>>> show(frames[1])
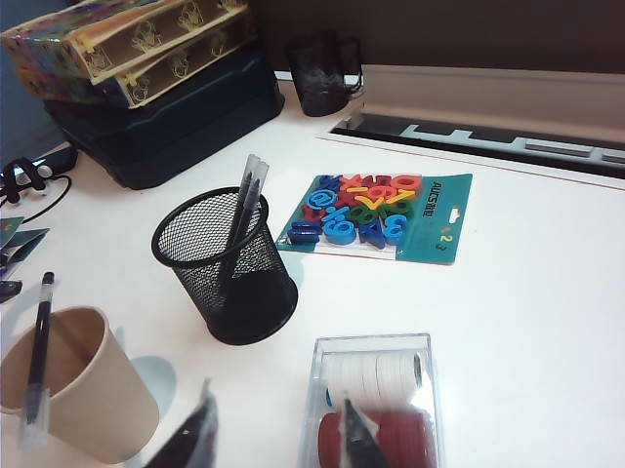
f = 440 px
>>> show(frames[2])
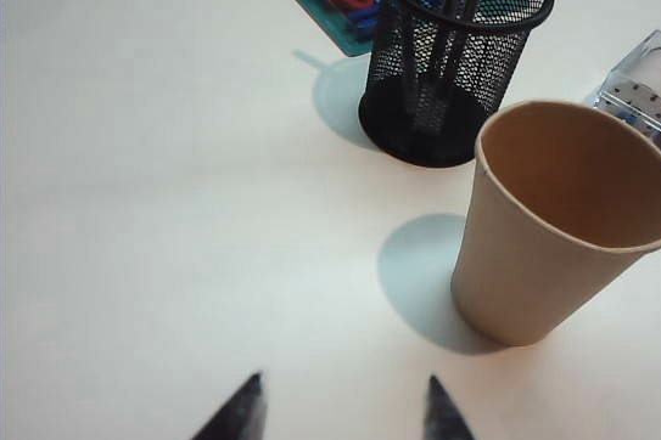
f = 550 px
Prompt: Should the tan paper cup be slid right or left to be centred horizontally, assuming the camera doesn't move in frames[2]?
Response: Left

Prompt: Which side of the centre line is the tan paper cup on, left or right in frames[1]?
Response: Left

